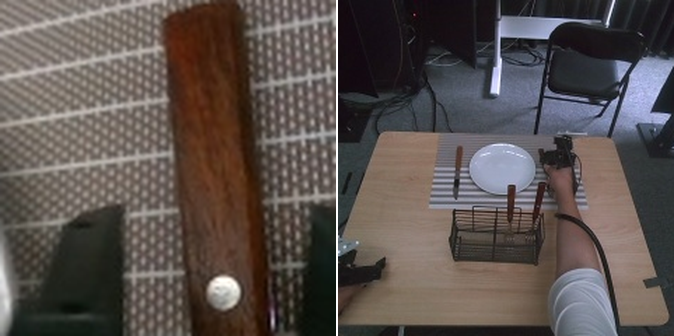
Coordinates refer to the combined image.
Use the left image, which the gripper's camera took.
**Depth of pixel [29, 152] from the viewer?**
0.15 m

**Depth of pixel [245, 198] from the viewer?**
0.12 m

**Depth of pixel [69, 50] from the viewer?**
0.16 m

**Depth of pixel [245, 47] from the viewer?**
0.14 m

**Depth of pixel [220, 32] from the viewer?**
0.14 m

